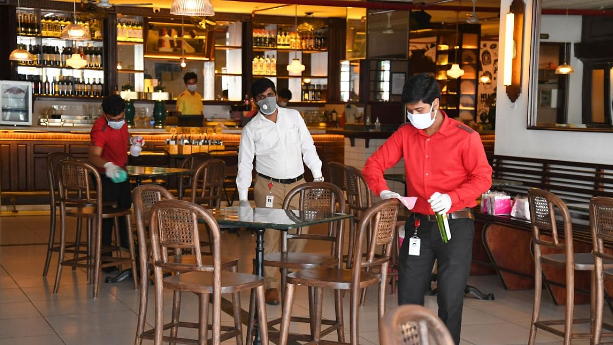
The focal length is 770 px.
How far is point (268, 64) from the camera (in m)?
14.641
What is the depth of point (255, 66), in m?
14.547
